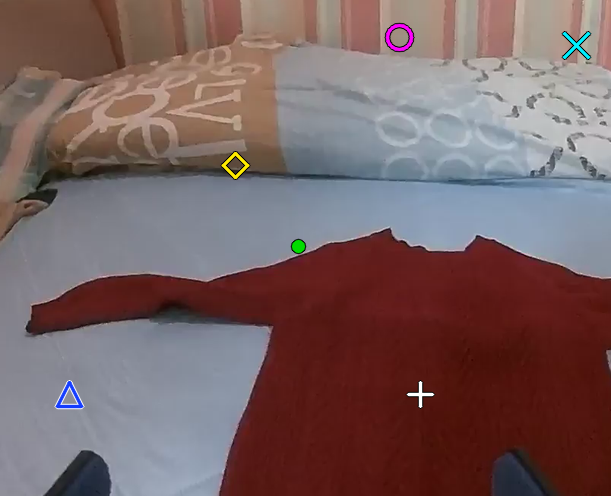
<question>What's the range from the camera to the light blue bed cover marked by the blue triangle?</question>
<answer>approximately 47.4cm</answer>
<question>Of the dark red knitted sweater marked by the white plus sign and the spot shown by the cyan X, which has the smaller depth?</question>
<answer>the dark red knitted sweater marked by the white plus sign</answer>
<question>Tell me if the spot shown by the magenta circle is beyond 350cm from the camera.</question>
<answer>no</answer>
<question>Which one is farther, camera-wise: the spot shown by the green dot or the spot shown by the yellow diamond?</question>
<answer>the spot shown by the yellow diamond</answer>
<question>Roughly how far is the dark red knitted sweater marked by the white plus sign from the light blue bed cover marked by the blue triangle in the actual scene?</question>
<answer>approximately 39.5cm</answer>
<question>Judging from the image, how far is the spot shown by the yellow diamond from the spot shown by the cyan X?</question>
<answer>approximately 154.1cm</answer>
